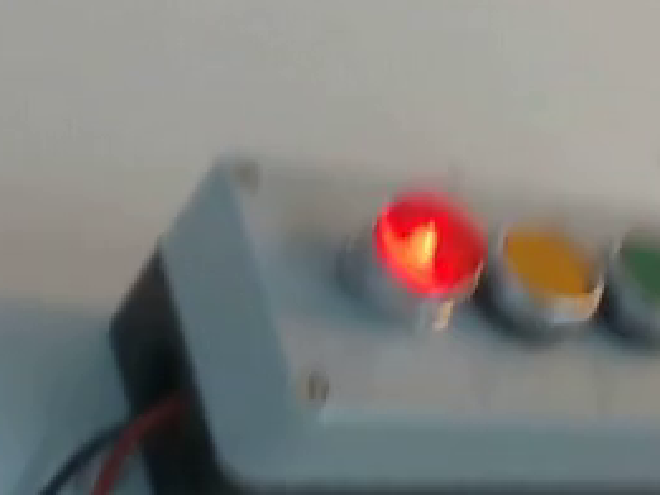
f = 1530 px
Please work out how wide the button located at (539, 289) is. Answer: 0.026 meters
